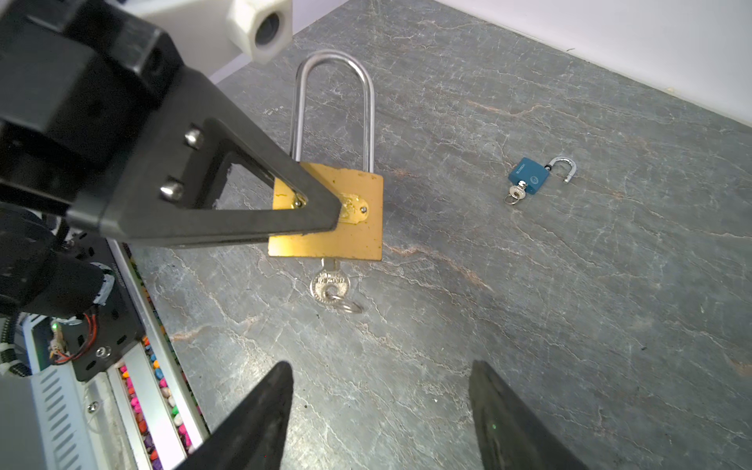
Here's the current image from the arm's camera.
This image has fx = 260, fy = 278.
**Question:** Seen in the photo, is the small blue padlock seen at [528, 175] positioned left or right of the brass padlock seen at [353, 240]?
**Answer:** right

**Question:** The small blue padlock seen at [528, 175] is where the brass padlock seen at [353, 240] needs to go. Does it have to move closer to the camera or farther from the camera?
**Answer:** farther

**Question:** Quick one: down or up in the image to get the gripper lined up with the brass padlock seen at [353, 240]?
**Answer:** up

